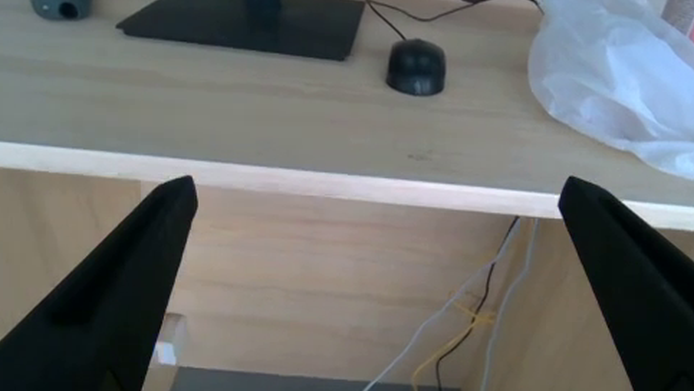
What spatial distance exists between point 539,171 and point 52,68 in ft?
1.215

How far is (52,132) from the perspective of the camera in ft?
0.949

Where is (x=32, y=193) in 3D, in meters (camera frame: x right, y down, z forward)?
(-0.377, -0.002, 0.560)

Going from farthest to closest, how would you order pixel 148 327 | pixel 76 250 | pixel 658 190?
pixel 76 250, pixel 658 190, pixel 148 327

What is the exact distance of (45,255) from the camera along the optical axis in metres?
0.593

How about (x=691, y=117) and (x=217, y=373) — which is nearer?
(x=691, y=117)

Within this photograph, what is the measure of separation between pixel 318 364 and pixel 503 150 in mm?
946

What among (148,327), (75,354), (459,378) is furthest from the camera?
(459,378)

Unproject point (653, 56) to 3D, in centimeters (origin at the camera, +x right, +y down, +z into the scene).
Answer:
(20.7, -9.4, 32.1)

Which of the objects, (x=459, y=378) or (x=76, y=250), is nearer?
(x=76, y=250)

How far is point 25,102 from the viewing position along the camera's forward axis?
1.052ft

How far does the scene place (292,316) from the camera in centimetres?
103.9

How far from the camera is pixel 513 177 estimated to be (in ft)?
0.967

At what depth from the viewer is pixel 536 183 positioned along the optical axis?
29.2 centimetres

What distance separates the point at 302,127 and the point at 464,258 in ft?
2.185

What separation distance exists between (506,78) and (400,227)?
0.471 m

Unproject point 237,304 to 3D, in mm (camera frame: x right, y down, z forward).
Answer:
(-238, 237, 1019)

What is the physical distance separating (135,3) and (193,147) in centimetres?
32.6

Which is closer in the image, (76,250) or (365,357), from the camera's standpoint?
(76,250)

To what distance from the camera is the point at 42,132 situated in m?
0.288

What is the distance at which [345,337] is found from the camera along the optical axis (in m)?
1.075

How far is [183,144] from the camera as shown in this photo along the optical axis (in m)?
0.292

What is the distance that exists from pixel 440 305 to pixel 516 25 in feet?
1.977
